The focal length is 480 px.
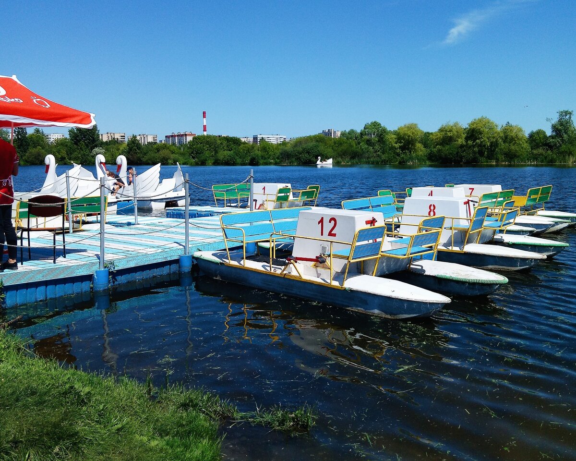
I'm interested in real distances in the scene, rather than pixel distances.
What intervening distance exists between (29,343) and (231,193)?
41.7ft

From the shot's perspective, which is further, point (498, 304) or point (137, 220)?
point (137, 220)

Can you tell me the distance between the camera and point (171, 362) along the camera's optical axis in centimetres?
672

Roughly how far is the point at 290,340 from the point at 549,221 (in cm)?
1258

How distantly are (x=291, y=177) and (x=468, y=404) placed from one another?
63231 millimetres

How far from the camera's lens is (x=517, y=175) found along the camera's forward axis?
172 ft

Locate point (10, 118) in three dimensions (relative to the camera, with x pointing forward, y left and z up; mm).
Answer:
(7730, 4444, 1797)

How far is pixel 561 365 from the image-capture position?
6.70 metres

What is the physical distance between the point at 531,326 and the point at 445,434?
419 cm

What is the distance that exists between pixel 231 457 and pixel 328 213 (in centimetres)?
559

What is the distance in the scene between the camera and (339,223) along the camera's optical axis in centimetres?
915

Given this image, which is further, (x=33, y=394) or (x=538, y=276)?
(x=538, y=276)

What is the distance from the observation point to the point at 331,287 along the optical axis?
8734 millimetres

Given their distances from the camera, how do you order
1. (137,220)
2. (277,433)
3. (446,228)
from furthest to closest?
(137,220)
(446,228)
(277,433)

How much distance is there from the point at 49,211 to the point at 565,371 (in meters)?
9.09

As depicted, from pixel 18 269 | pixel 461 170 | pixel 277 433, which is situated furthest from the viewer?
pixel 461 170

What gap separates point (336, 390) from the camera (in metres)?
5.99

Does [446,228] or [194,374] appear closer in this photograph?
[194,374]

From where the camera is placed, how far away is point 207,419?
4.93 meters

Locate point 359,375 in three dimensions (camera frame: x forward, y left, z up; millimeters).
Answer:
(6406, -953, -1929)

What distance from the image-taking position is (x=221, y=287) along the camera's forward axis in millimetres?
10812

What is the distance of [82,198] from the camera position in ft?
38.2

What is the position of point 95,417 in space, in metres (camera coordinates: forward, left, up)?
(4.32, 1.72, -1.67)
